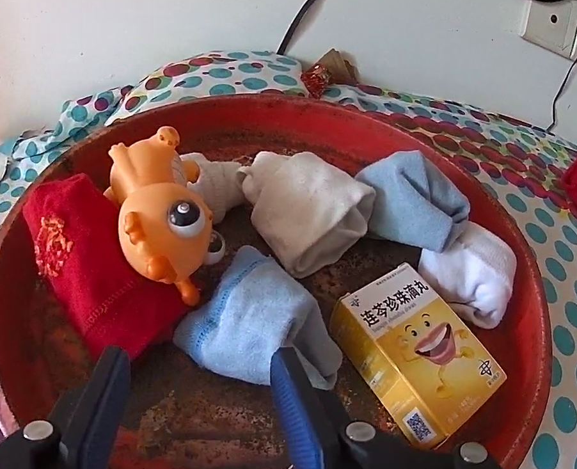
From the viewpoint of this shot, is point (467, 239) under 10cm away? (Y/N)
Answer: N
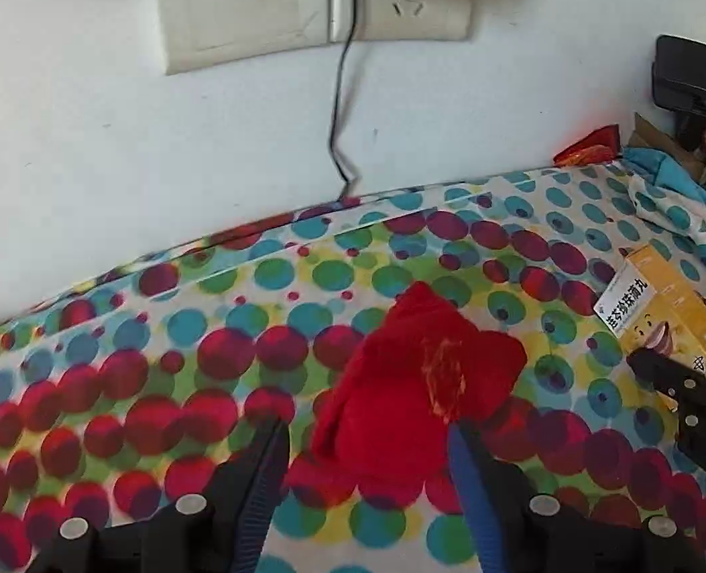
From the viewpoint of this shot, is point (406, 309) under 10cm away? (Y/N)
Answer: N
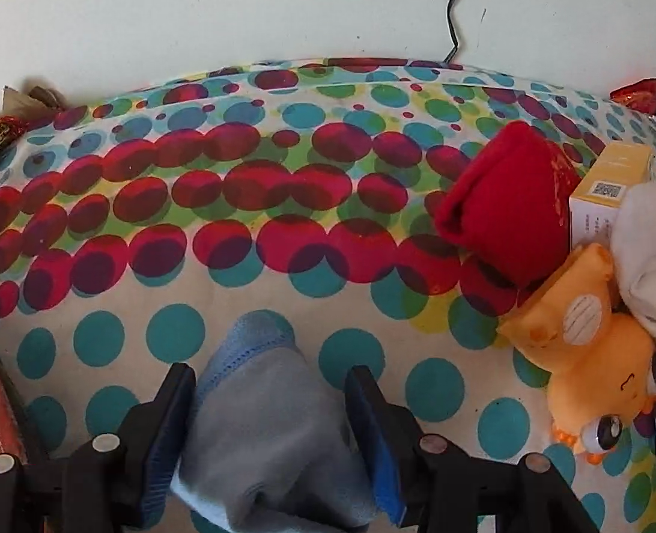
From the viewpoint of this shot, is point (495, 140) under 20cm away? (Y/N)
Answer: Y
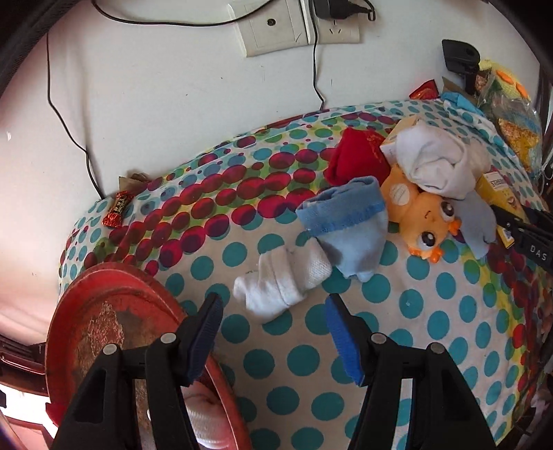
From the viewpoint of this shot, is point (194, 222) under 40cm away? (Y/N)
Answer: Y
